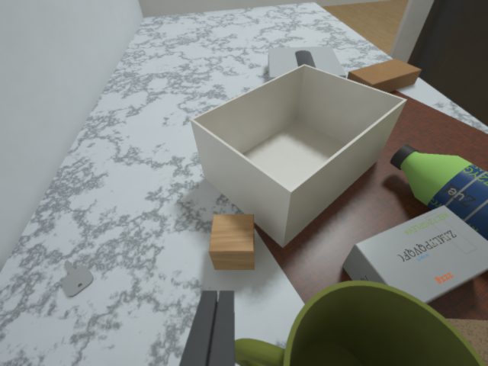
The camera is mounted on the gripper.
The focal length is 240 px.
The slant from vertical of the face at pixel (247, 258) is 0°.
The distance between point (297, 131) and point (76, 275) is 0.351 m.
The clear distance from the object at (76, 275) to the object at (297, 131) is 0.168 m.
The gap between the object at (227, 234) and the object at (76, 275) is 0.126 m.
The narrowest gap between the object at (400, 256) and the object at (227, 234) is 0.089 m.
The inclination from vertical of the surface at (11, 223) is 0°.
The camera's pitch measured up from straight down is 42°.
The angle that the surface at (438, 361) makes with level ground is 86°.
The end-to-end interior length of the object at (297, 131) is 0.195 m.
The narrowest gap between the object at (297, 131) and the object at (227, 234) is 0.011 m.
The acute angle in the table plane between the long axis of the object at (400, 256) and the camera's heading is 71°.
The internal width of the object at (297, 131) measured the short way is 0.144 m.
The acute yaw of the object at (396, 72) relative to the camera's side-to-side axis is 24°.
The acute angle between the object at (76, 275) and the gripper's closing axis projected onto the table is 44°.
